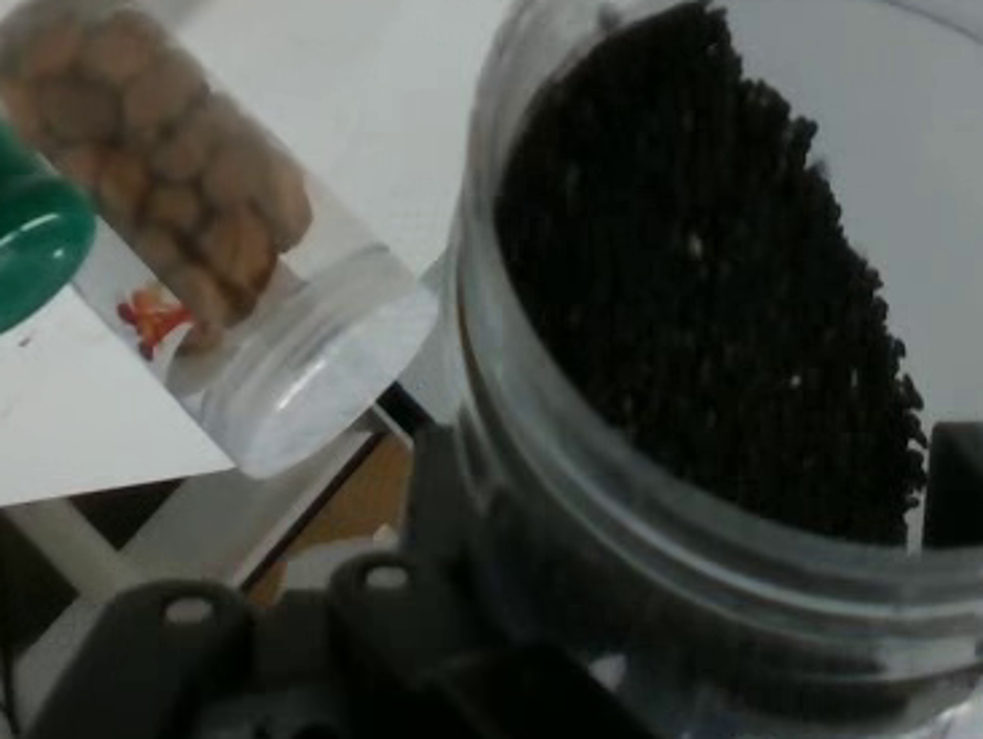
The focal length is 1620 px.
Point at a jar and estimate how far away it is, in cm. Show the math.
Position in the image: (259, 302)
Endpoints: (91, 307), (267, 134)
Apparent span = sqrt((267 - 91)^2 + (307 - 134)^2) = 247 px
Physical span: about 6.2 cm
Depth = focal length * physical span / apparent span = 1620 * 6.2 / 247 = 40.7 cm
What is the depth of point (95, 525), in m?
1.30
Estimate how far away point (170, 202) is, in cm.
38.8
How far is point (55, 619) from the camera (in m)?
1.32
